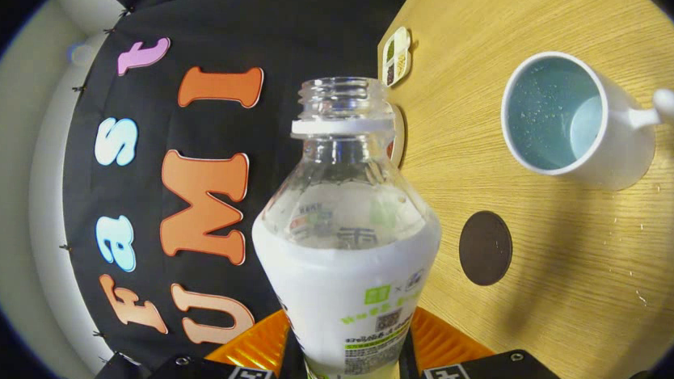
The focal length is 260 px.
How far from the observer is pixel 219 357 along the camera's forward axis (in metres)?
0.078

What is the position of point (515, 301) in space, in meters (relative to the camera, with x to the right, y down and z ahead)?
(0.181, 0.133, 0.203)

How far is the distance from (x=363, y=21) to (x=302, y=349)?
1045 mm

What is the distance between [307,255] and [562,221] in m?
0.227

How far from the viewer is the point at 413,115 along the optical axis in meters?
0.475

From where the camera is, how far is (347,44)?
77.4cm

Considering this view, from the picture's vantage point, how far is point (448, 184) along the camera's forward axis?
359 mm

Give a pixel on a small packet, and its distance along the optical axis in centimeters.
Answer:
[397, 56], 54.6 centimeters

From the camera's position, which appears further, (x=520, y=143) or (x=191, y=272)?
(x=191, y=272)

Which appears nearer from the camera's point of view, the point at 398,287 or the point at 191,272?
the point at 398,287

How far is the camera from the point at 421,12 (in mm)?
416

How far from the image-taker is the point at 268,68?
2.452ft

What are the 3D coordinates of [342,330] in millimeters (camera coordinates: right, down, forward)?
(1, 53, 75)

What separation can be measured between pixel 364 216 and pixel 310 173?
0.022 metres

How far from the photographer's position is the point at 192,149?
71.2 centimetres

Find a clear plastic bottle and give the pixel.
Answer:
(347, 247)

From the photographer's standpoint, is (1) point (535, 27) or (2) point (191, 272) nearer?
(1) point (535, 27)

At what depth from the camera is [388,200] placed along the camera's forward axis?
75 mm

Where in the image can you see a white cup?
(574,122)

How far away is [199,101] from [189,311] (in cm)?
78.0

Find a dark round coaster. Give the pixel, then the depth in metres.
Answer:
[486,247], 0.265 metres
